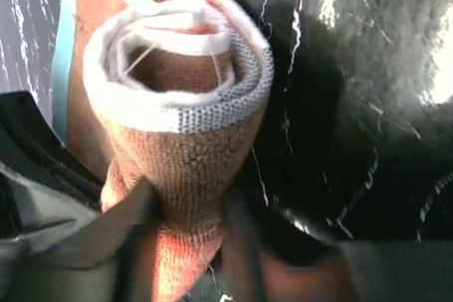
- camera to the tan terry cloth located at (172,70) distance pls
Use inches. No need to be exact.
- Close to 5 inches.
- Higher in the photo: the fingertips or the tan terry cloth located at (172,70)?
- The tan terry cloth located at (172,70) is higher in the photo.
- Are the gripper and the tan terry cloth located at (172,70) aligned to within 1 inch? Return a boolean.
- False
